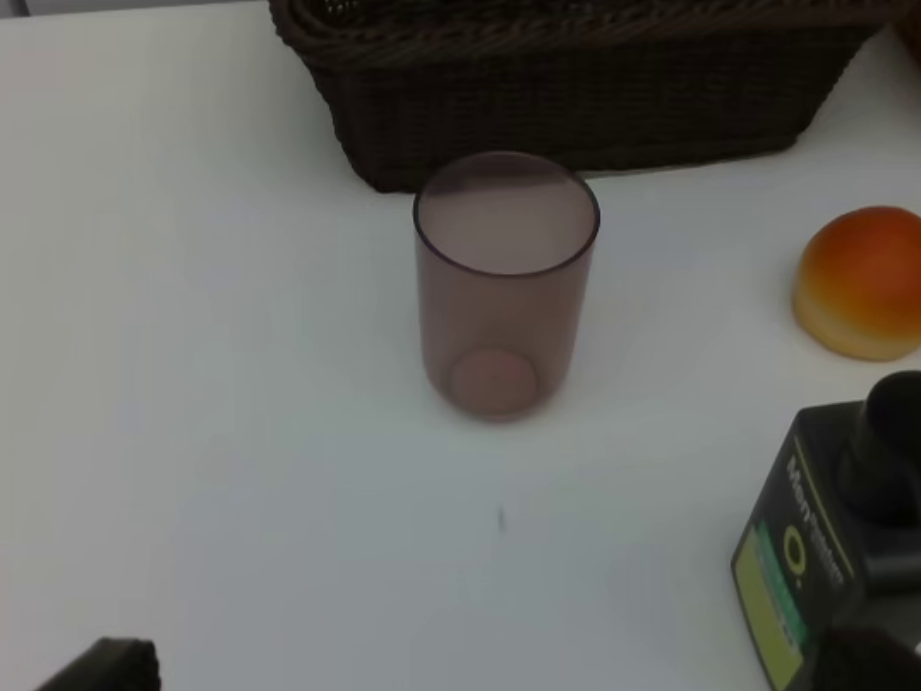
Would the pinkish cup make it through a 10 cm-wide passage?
Yes
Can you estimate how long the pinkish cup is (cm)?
around 10.6 cm
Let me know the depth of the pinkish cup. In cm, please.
The camera is 35.3 cm from the pinkish cup.
